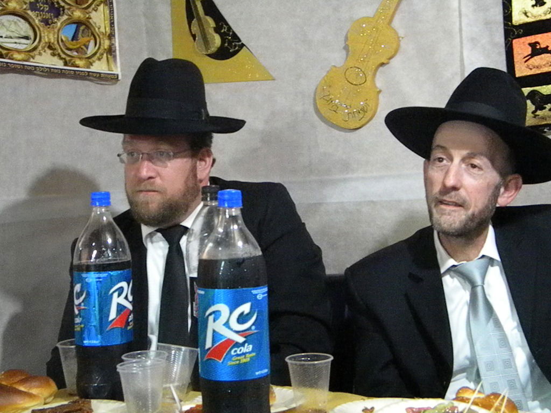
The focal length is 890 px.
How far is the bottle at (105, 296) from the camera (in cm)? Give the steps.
Edges: (98, 191), (105, 399)
Actual span ≈ 32.1 cm
Apparent span = sqrt((105 - 98)^2 + (399 - 191)^2) = 208 px
Distance = focal length * actual span / apparent span = 890 * 32.1 / 208 = 137.4 cm
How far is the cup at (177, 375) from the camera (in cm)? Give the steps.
Edges: (180, 345), (180, 400)
Actual span ≈ 8.7 cm
Apparent span = 400 - 345 = 55 px
Distance = focal length * actual span / apparent span = 890 * 8.7 / 55 = 140.8 cm
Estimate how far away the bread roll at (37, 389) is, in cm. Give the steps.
Edges: (17, 380), (53, 397)
Actual span ≈ 6.0 cm
Apparent span = sqrt((53 - 17)^2 + (397 - 380)^2) = 40 px
Distance = focal length * actual span / apparent span = 890 * 6.0 / 40 = 133.5 cm
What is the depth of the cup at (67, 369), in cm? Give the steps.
Edges: (65, 340), (75, 393)
Actual span ≈ 8.9 cm
Apparent span = sqrt((75 - 65)^2 + (393 - 340)^2) = 54 px
Distance = focal length * actual span / apparent span = 890 * 8.9 / 54 = 146.7 cm
